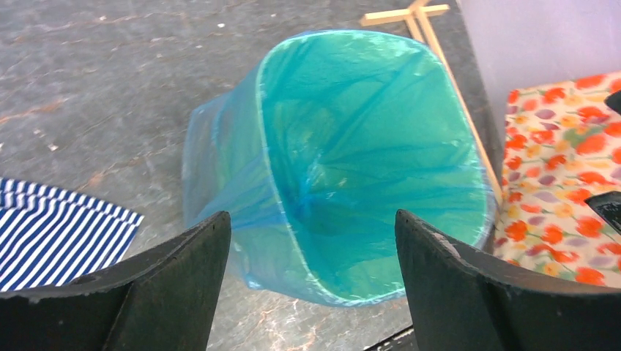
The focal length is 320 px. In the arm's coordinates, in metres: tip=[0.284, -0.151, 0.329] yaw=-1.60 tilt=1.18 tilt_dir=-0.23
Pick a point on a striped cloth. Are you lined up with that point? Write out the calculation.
Striped cloth: at (67, 232)
Spot straight below the gripper: (259, 230)
Offset right in the picture ≈ -0.157 m
Offset up in the picture ≈ 0.010 m
Picture right, in the arm's axes = (cos(yaw), sin(yaw)) = (cos(-1.60), sin(-1.60)) = (-0.029, -1.000)
Picture up, in the arm's axes = (-sin(yaw), cos(yaw)) = (1.000, -0.029)
Move = offset right × picture right + offset up × picture up = -0.157 × (-0.029, -1.000) + 0.010 × (1.000, -0.029) = (0.015, 0.157) m
Goal = tip + move = (0.284, -0.151) + (0.015, 0.157) = (0.299, 0.006) m
Length of the move = √(0.015² + 0.157²) = 0.158 m
Lined up (within 0.02 m)? 0.158 ≥ 0.02, so no
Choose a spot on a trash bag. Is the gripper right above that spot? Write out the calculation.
Trash bag: at (332, 144)
Spot straight below the gripper: (259, 230)
Offset right in the picture ≈ 0.142 m
Offset up in the picture ≈ 0.136 m
Picture right, in the arm's axes = (cos(yaw), sin(yaw)) = (cos(-1.60), sin(-1.60)) = (-0.029, -1.000)
Picture up, in the arm's axes = (-sin(yaw), cos(yaw)) = (1.000, -0.029)
Move = offset right × picture right + offset up × picture up = 0.142 × (-0.029, -1.000) + 0.136 × (1.000, -0.029) = (0.132, -0.146) m
Goal = tip + move = (0.284, -0.151) + (0.132, -0.146) = (0.416, -0.297) m
Length of the move = √(0.132² + (-0.146)²) = 0.197 m
Lined up (within 0.02 m)? 0.197 ≥ 0.02, so no
